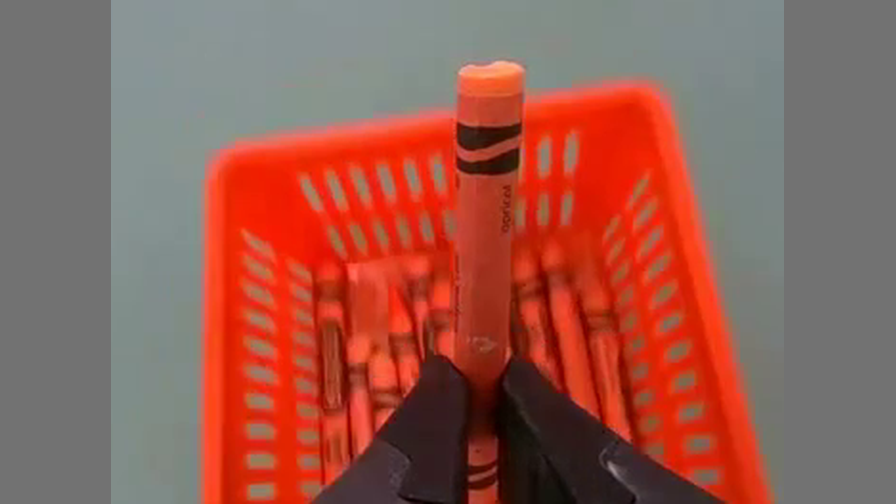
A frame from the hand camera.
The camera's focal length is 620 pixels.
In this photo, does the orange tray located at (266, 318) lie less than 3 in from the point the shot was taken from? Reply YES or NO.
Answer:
NO
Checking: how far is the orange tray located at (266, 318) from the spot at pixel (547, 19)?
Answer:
5.8 in
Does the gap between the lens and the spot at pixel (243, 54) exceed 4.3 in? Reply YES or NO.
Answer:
YES
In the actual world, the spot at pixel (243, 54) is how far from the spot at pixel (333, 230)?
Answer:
4.1 in
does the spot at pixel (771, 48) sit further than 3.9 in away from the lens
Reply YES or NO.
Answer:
YES
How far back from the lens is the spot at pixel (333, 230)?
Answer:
6.9 in
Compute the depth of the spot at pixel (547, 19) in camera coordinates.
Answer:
9.0 in
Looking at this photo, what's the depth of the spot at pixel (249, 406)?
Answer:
6.1 in
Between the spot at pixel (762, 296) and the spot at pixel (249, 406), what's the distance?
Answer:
5.9 in
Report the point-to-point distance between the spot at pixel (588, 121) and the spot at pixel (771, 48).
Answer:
4.2 in
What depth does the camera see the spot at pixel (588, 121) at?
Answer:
6.0 in
